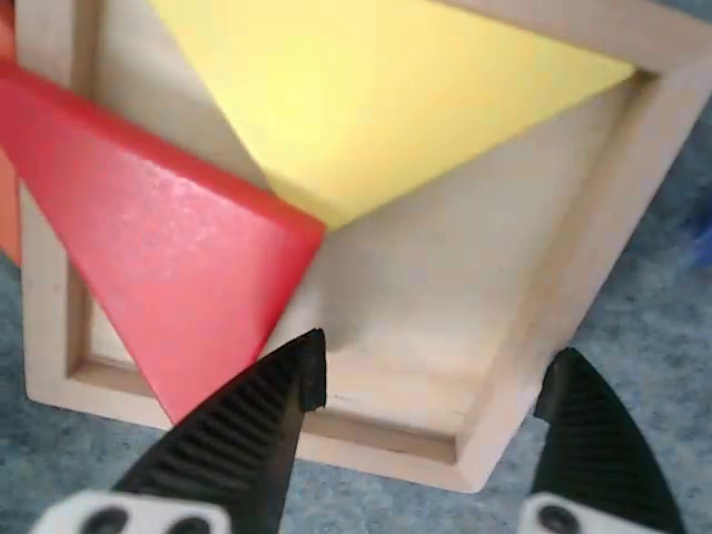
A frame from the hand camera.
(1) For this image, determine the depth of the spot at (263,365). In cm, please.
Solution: roughly 10.9 cm
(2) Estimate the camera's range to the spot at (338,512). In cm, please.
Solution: roughly 16.1 cm
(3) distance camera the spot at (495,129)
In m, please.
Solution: roughly 0.102 m
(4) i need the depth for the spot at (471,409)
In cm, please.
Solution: roughly 13.9 cm
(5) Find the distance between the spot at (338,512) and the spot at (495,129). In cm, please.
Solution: roughly 12.6 cm
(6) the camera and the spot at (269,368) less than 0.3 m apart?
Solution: yes
